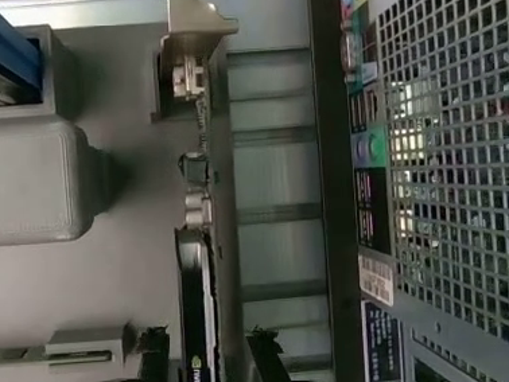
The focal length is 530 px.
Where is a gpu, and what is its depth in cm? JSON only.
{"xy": [197, 254], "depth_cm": 19.0}
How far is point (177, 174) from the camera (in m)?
0.263
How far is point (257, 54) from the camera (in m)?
0.268
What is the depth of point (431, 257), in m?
0.185
